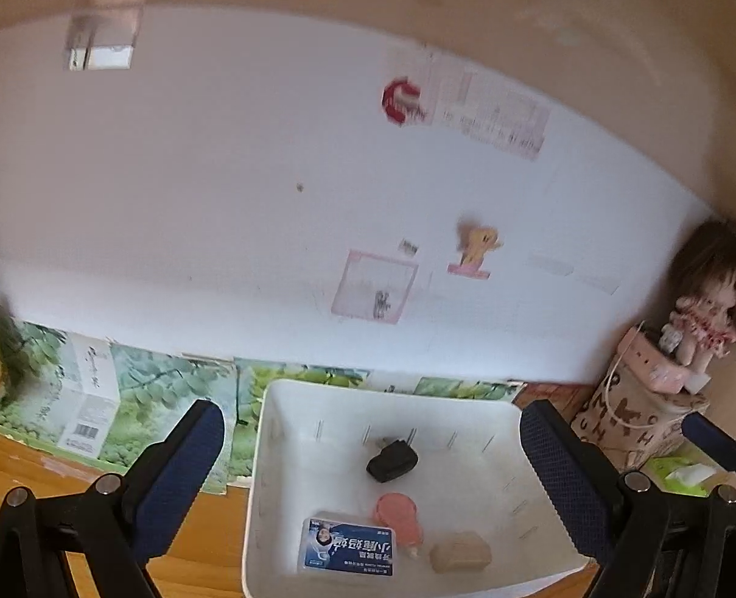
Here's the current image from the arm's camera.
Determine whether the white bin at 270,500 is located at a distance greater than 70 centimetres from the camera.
no
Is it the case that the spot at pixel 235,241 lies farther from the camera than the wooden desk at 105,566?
yes
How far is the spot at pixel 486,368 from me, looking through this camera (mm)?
about 438 millimetres
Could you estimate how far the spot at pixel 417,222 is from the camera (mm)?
about 336 millimetres
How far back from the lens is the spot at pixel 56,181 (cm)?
about 25.1 centimetres
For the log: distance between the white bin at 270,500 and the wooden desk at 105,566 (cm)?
about 33.1 centimetres
